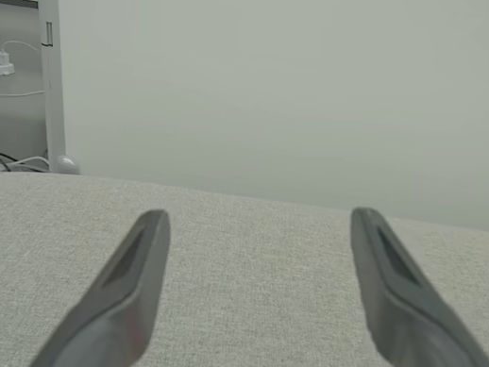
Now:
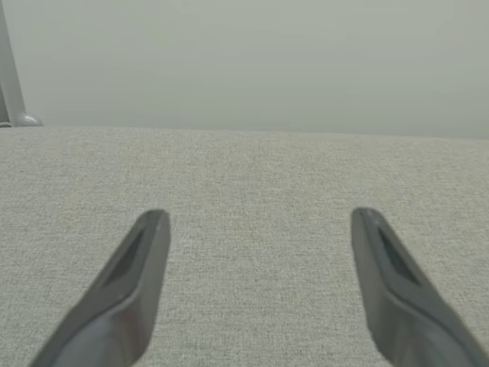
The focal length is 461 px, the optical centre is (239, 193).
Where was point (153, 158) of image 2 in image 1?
[189, 222]
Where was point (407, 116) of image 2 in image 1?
[430, 199]
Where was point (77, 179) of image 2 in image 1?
[118, 236]
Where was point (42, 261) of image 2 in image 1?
hidden
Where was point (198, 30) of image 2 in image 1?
[239, 99]
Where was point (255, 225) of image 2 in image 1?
[283, 303]
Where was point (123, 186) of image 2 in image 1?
hidden
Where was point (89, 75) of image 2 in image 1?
[130, 127]
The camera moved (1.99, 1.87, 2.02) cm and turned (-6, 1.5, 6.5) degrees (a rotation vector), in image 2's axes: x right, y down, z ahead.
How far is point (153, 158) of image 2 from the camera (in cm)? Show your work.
Match in image 1: (189, 222)
Lens distortion: small
Without the rotation = (189, 222) rotated by (6, -1.5, -6.5) degrees = (178, 180)
Disparity in x = 178 - 153 = 25 px
Pixels from centre = 178 - 239 = -61 px
Depth = (focal length * move right - pixels from centre * move ahead) / disparity = (461 * 1.99 - (-61) * 2.02) / 25 = (917.39 - (-123.22)) / 25 = 1040.61 / 25 = 41.6 cm
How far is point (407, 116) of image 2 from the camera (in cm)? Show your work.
Match in image 1: (430, 199)
Lens distortion: small
Without the rotation = (430, 199) rotated by (6, -1.5, -6.5) degrees = (414, 130)
Disparity in y = 130 - 116 = 14 px
Pixels from centre = 130 - 193 = -63 px
Depth = (focal length * move down - pixels from centre * move ahead) / disparity = (461 * 1.87 - (-63) * 2.02) / 14 = (862.07 - (-127.26)) / 14 = 989.33 / 14 = 70.7 cm
